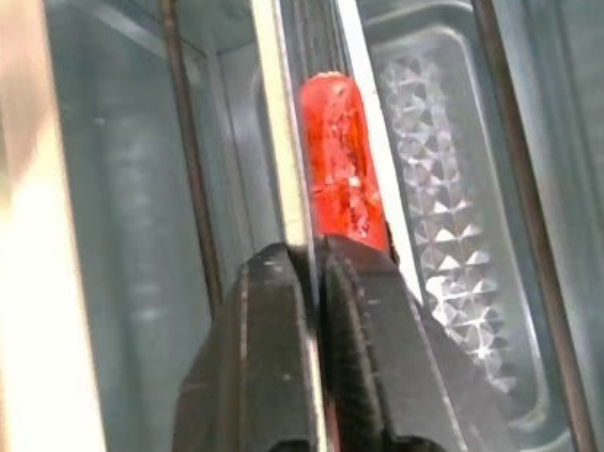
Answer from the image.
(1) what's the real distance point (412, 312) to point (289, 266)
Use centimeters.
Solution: 1.9cm
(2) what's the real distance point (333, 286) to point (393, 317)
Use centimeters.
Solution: 1.2cm
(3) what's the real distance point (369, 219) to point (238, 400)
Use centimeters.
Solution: 6.2cm
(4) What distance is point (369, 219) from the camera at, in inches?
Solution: 4.6in
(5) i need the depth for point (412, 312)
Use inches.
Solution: 2.8in
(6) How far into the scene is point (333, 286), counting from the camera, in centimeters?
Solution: 8.1cm
